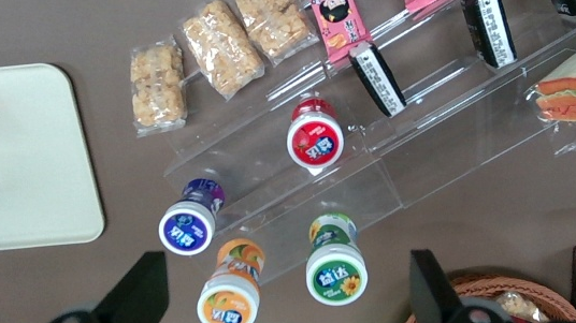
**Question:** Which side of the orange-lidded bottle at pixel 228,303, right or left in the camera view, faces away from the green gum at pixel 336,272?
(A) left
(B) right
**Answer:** (A) left

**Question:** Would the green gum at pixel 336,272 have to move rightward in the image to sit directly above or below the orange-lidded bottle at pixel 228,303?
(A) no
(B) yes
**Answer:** (A) no

